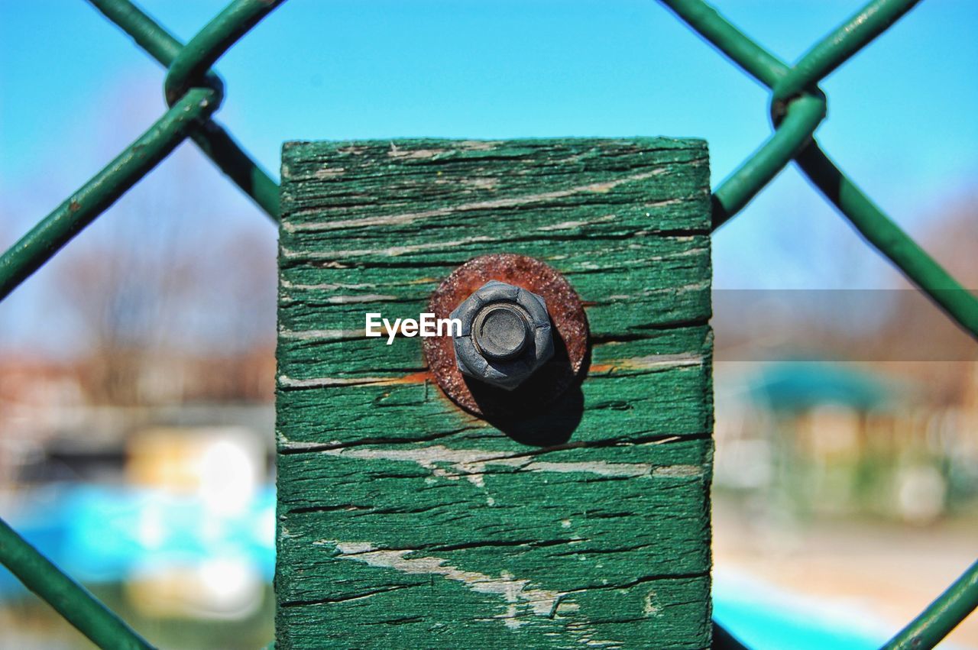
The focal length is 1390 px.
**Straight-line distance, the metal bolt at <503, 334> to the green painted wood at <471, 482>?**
approximately 2.1 cm

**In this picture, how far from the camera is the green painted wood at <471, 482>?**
approximately 19.1 cm

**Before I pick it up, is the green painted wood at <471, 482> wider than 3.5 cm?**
yep

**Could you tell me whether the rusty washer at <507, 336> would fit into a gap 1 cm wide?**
nope

